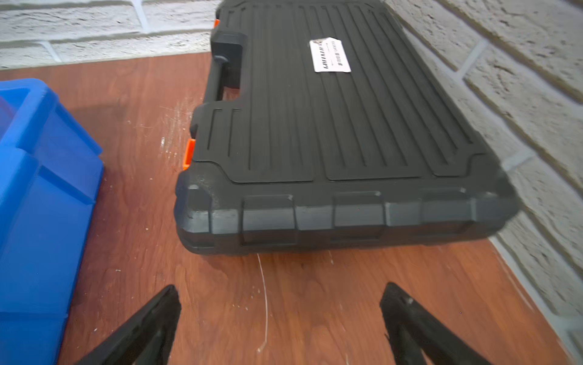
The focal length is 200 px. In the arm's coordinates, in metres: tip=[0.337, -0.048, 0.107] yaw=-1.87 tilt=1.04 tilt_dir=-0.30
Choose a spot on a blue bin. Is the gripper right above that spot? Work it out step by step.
Blue bin: pixel (51, 165)
Going straight down, the gripper lands at: (276, 305)
Gap right in the image ≈ -0.186 m
Gap up in the image ≈ 0.092 m
Image right, in the arm's axes = (cos(yaw), sin(yaw)) = (cos(-1.87), sin(-1.87)) = (-0.295, -0.956)
Image up, in the arm's axes = (-sin(yaw), cos(yaw)) = (0.956, -0.295)
Move = gap right × image right + gap up × image up = -0.186 × (-0.295, -0.956) + 0.092 × (0.956, -0.295) = (0.143, 0.151) m
Target = tip + move = (0.337, -0.048) + (0.143, 0.151) = (0.480, 0.103) m
Length of the move = √(0.143² + 0.151²) = 0.208 m
Lined up (within 0.02 m)? 0.208 ≥ 0.02, so no
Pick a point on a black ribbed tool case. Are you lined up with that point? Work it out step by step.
Black ribbed tool case: pixel (335, 160)
Going straight down, the gripper lands at: (276, 305)
Gap right in the image ≈ 0.047 m
Gap up in the image ≈ 0.092 m
Image right, in the arm's axes = (cos(yaw), sin(yaw)) = (cos(-1.87), sin(-1.87)) = (-0.295, -0.956)
Image up, in the arm's axes = (-sin(yaw), cos(yaw)) = (0.956, -0.295)
Move = gap right × image right + gap up × image up = 0.047 × (-0.295, -0.956) + 0.092 × (0.956, -0.295) = (0.074, -0.072) m
Target = tip + move = (0.337, -0.048) + (0.074, -0.072) = (0.411, -0.120) m
Length of the move = √(0.074² + (-0.072)²) = 0.103 m
Lined up (within 0.02 m)? 0.103 ≥ 0.02, so no
